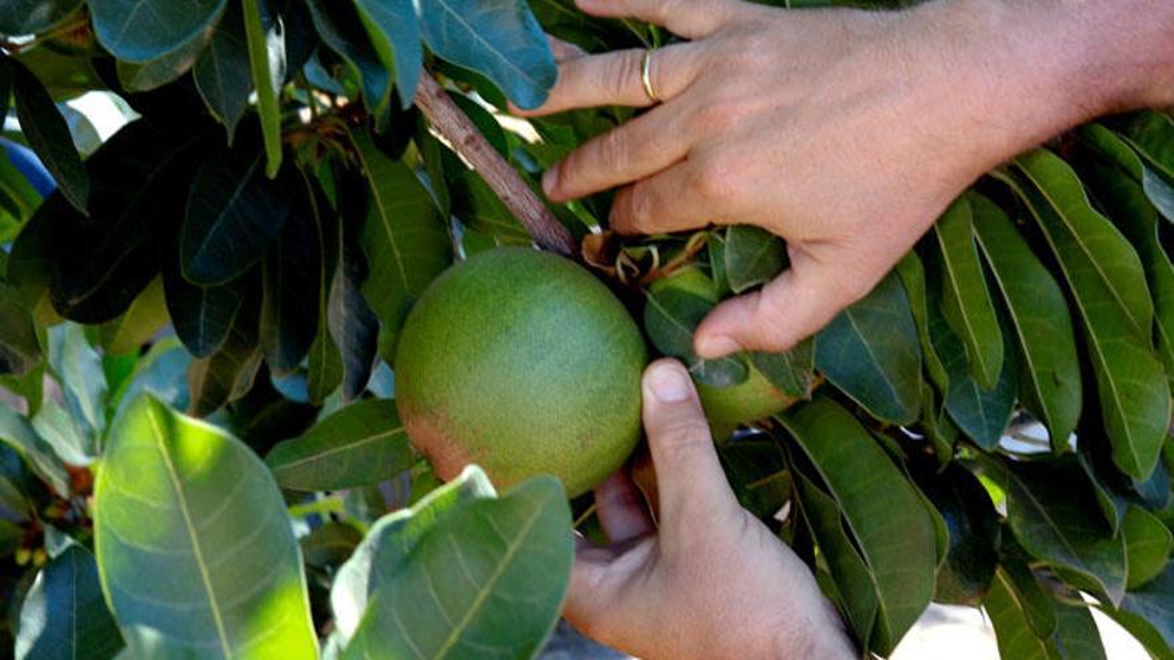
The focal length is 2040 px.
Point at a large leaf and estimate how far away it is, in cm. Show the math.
Location: (871, 511)
Endpoints: (821, 399), (919, 615)
Size in the image = √((919 − 821)² + (615 − 399)²) = 237 px
Real size ≈ 10.0 cm
Depth = focal length × real size ÷ size in the image = 2040 × 10.0 ÷ 237 = 86.1 cm
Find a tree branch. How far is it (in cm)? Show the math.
Location: (494, 170)
Endpoints: (420, 78), (572, 258)
Size in the image = √((572 − 420)² + (258 − 78)²) = 236 px
Real size ≈ 9.8 cm
Depth = focal length × real size ÷ size in the image = 2040 × 9.8 ÷ 236 = 84.7 cm
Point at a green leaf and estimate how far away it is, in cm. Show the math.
Location: (1033, 322)
Endpoints: (974, 194), (1070, 434)
Size in the image = √((1070 − 974)² + (434 − 194)²) = 258 px
Real size ≈ 10.9 cm
Depth = focal length × real size ÷ size in the image = 2040 × 10.9 ÷ 258 = 86.2 cm
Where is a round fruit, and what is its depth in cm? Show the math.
Location: (520, 371)
Endpoints: (406, 323), (638, 419)
Size in the image = √((638 − 406)² + (419 − 323)²) = 251 px
Real size ≈ 9.9 cm
Depth = focal length × real size ÷ size in the image = 2040 × 9.9 ÷ 251 = 80.5 cm
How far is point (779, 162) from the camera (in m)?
0.812
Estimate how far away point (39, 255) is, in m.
0.934
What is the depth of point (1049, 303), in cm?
86.2
